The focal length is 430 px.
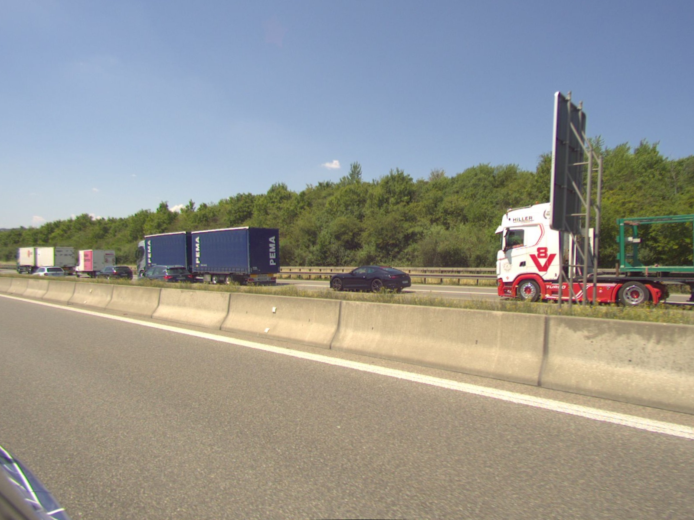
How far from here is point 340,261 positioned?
49.8 metres

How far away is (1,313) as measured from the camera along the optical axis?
14.2 metres

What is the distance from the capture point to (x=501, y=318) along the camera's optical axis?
5.50 metres

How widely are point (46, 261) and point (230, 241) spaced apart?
4561 centimetres

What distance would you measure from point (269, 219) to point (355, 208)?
52.3 feet

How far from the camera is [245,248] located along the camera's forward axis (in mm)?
29741

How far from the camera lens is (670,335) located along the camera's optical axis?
430 centimetres

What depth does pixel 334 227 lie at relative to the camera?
50529 mm

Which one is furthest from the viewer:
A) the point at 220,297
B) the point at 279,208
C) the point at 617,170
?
the point at 279,208

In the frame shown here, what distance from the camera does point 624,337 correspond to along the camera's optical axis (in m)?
4.54

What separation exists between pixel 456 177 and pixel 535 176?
1224cm

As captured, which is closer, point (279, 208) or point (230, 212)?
point (279, 208)

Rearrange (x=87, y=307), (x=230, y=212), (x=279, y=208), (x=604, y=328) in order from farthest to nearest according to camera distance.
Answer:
(x=230, y=212)
(x=279, y=208)
(x=87, y=307)
(x=604, y=328)

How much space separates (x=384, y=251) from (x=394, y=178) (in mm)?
10006

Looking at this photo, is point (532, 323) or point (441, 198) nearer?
point (532, 323)

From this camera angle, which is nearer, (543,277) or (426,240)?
(543,277)

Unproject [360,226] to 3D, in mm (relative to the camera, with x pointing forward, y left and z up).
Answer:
(50791, -1623, 3774)

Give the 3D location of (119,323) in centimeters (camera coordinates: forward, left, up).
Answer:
(1153, 591, -159)

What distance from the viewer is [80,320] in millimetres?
11942

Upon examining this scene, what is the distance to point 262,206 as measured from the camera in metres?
68.0

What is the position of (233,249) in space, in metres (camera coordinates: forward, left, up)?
(30.71, 7.95, 0.73)

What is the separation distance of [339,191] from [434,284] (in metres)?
36.4

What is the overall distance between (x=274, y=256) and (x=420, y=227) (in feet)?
65.3
